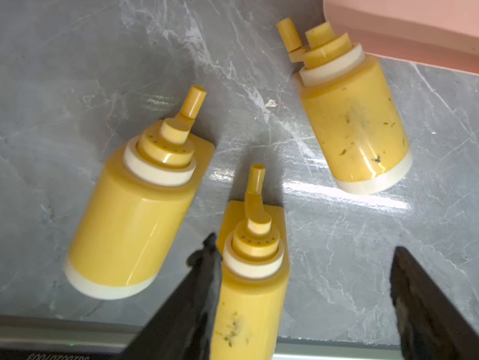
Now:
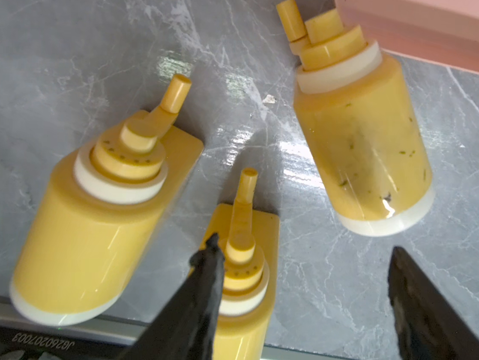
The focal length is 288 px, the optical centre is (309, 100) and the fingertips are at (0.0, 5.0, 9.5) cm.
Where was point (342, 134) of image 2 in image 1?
[340, 112]
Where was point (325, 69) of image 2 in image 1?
[323, 66]
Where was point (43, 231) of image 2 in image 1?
[100, 212]
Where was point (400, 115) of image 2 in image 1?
[382, 95]
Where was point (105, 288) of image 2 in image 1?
[148, 265]
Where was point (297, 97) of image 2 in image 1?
[301, 90]
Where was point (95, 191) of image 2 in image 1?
[143, 174]
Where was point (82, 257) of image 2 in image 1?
[133, 232]
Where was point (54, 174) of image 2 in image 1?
[108, 163]
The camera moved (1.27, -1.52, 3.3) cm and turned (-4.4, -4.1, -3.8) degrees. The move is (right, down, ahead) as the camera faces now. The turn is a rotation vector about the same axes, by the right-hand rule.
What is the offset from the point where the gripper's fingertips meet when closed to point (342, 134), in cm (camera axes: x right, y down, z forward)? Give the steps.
Same point in image 1: (340, 112)
Lens distortion: small
With the camera's turn undone = (340, 112) rotated by (4.4, 4.1, 3.8) degrees = (361, 93)
Shift in y = 93 - 134 = -41 px
Pixels from centre = 93 - 100 = -7 px
Depth = (focal length * move down - pixels from centre * move ahead) / shift = (288 * (-1.52) - (-7) * 3.3) / (-41) = (-437.76 - (-23.1)) / (-41) = -414.66 / (-41) = 10.1 cm
Right of the camera = (x - centre x) * depth / focal length = (342 - 309) * 10.1 / 288 = 1.2 cm
Down from the camera = (y - centre y) * depth / focal length = (134 - 100) * 10.1 / 288 = 1.2 cm
Offset = (right, down, depth) - fingertips = (1.2, 1.2, 10.1) - (0.0, 5.0, 9.5) = (1.2, -3.8, 0.6) cm
Between the fingers? no
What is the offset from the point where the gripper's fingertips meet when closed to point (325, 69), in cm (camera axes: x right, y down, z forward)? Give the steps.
Same point in image 1: (323, 66)
Lens distortion: small
With the camera's turn undone = (323, 66) rotated by (4.4, 4.1, 3.8) degrees = (347, 45)
Shift in y = 45 - 69 = -24 px
Pixels from centre = 45 - 100 = -55 px
Depth = (focal length * move down - pixels from centre * move ahead) / shift = (288 * (-1.52) - (-55) * 3.3) / (-24) = (-437.76 - (-181.5)) / (-24) = -256.26 / (-24) = 10.7 cm
Right of the camera = (x - centre x) * depth / focal length = (325 - 309) * 10.7 / 288 = 0.6 cm
Down from the camera = (y - centre y) * depth / focal length = (69 - 100) * 10.7 / 288 = -1.2 cm
Offset = (right, down, depth) - fingertips = (0.6, -1.2, 10.7) - (0.0, 5.0, 9.5) = (0.6, -6.2, 1.2) cm
Between the fingers? no
